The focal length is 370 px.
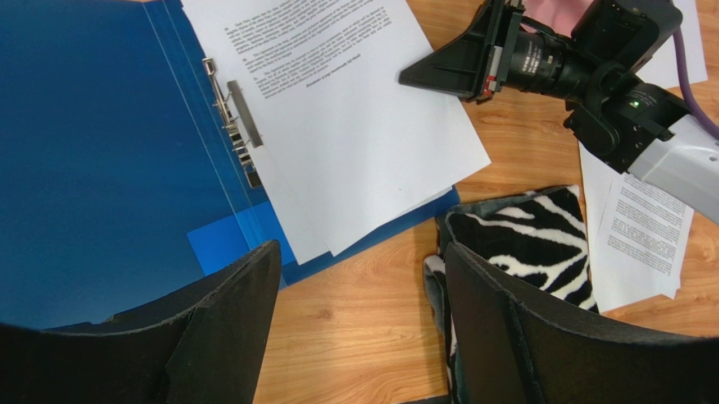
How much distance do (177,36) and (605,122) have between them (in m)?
0.432

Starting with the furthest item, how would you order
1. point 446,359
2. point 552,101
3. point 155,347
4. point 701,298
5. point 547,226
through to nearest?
point 701,298, point 552,101, point 547,226, point 446,359, point 155,347

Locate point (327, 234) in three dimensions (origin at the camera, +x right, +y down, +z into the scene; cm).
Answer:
(-4.2, 3.2, 40.8)

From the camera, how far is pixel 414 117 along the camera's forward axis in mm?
449

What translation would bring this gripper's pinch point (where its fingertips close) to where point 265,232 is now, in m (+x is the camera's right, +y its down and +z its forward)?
(-0.104, 0.009, 0.236)

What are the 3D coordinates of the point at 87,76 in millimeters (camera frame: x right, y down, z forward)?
(-256, -120, 333)

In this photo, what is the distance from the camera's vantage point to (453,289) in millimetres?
136

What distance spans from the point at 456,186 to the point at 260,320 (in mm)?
387

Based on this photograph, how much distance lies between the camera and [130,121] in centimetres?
34.4

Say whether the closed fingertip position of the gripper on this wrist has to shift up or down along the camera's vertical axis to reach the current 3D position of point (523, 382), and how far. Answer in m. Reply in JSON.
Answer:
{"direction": "down", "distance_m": 0.018}

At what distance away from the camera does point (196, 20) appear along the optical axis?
0.365 m

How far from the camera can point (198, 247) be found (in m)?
0.363

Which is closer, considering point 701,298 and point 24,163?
point 24,163

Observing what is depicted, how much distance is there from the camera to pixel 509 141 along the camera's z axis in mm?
501

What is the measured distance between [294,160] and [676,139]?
36.3cm

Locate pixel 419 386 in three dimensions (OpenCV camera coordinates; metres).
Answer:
(0.067, 0.223, 0.446)

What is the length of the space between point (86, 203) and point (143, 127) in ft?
0.285

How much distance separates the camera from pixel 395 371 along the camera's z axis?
436 millimetres

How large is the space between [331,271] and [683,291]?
637 millimetres

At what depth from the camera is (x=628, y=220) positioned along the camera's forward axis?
0.582 m

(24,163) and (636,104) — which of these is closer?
(24,163)

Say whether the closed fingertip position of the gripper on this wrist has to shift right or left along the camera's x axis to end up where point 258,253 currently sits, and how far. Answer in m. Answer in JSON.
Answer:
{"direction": "left", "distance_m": 0.036}

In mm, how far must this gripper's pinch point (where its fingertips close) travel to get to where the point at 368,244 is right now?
278

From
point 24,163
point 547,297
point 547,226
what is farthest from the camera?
point 547,226

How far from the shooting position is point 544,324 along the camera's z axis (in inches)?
2.76

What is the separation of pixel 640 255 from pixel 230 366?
69.6cm
